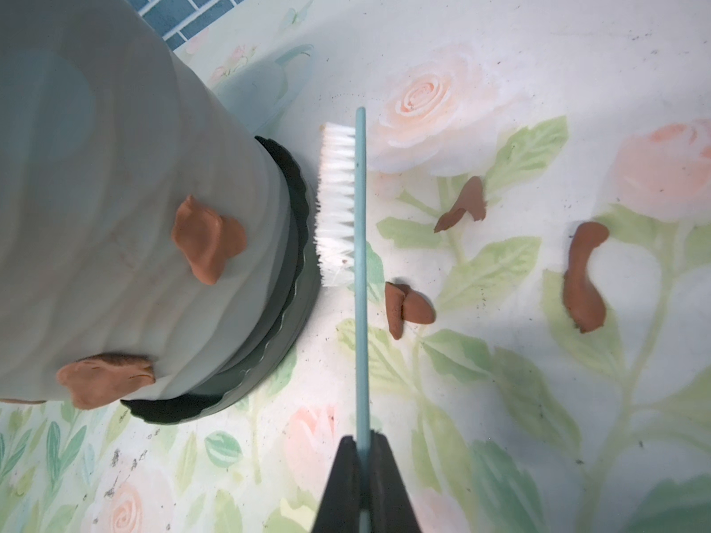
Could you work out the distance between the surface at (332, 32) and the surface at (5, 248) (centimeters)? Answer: approx 31.8 centimeters
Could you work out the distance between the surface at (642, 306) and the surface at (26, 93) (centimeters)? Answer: approx 23.6 centimeters
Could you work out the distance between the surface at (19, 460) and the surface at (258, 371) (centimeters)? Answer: approx 34.5 centimeters
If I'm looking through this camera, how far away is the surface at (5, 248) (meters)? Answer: Looks like 0.096 meters.
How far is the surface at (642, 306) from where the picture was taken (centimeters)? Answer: Close to 12.7 centimeters.
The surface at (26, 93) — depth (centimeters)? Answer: It's roughly 9.4 centimeters from the lens.
